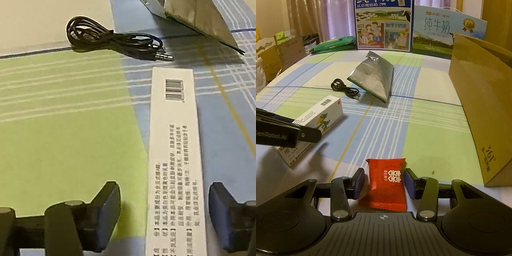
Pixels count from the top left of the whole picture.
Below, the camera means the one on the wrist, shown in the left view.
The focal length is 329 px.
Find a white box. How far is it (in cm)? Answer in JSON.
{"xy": [174, 162], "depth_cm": 15.0}
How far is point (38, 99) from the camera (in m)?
0.233
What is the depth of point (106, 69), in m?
0.259
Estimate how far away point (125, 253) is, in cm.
16.5
